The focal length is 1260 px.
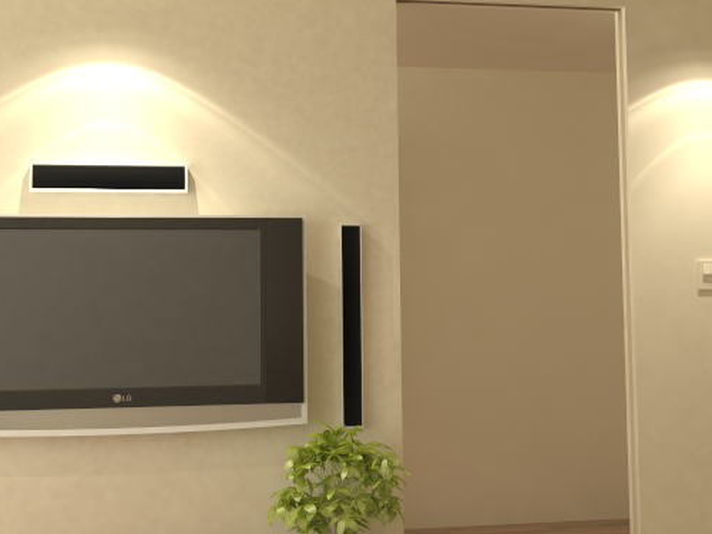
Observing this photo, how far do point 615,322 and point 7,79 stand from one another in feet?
16.1

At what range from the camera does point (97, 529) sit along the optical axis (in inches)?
180

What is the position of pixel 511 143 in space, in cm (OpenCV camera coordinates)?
(103, -82, 830)

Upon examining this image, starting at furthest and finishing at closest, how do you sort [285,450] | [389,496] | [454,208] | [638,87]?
[454,208] → [638,87] → [285,450] → [389,496]

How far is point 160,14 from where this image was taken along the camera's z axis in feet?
15.4

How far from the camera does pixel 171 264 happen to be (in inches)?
179

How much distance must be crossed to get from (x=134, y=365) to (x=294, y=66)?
1.27m

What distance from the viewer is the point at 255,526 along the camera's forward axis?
4676mm

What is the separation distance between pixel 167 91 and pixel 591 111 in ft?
14.4

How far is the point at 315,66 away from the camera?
480cm

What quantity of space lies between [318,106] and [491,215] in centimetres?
362

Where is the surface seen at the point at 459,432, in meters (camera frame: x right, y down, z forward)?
(0.67, 1.06, 8.15)

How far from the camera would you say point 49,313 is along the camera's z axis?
448cm

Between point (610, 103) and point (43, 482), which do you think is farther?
point (610, 103)

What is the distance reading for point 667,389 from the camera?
4.98 meters

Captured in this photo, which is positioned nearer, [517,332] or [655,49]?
[655,49]

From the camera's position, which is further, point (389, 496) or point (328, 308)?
point (328, 308)

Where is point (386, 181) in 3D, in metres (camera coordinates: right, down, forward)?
(0.12, -0.33, 4.82)

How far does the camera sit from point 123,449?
4.61 m

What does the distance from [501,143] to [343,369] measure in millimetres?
3901

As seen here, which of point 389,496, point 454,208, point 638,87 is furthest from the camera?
point 454,208

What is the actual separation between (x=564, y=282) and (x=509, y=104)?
4.05 ft

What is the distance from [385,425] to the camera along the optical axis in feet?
15.7
